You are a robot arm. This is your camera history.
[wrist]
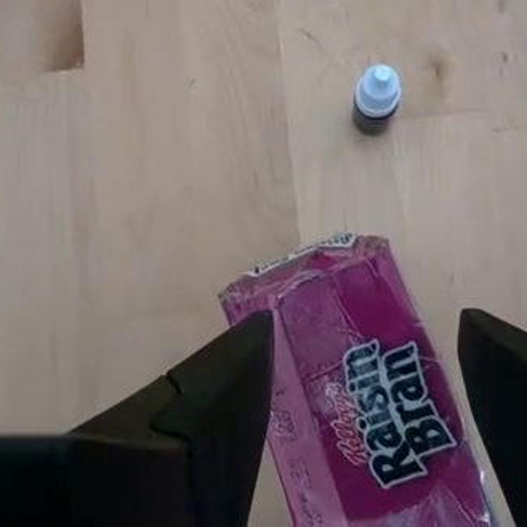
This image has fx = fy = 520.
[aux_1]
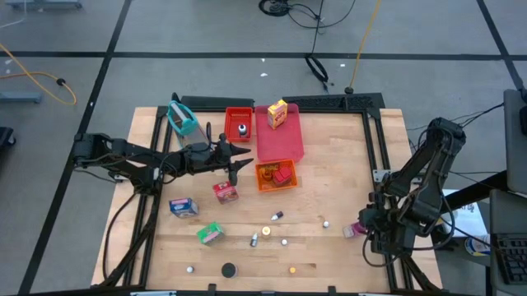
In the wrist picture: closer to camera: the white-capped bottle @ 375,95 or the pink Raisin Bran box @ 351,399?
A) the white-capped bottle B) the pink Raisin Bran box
B
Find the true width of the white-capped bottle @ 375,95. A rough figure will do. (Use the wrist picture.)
19 mm
